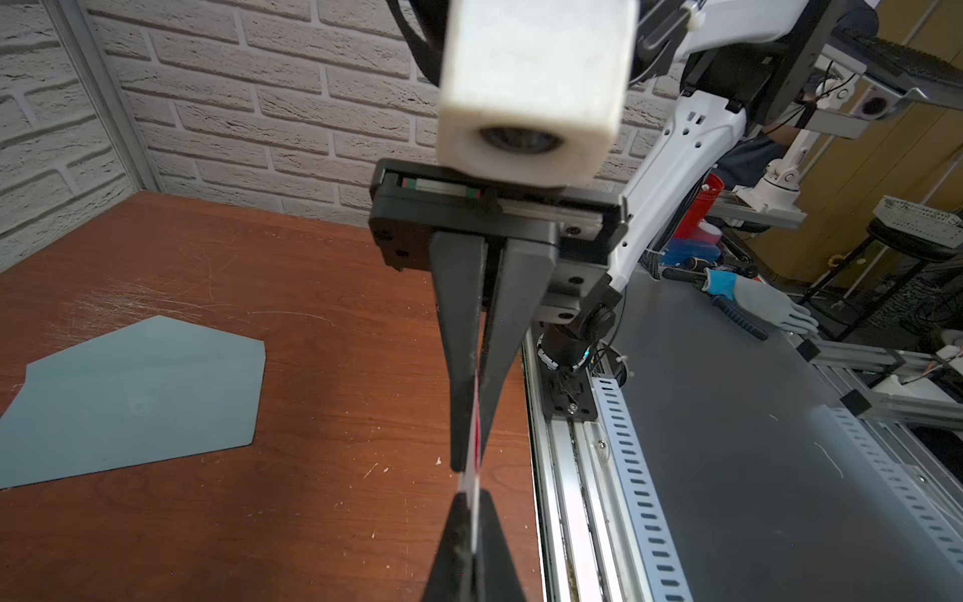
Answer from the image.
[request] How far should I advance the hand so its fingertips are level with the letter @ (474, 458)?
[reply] 6 millimeters
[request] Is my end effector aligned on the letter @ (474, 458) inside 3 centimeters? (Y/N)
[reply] Y
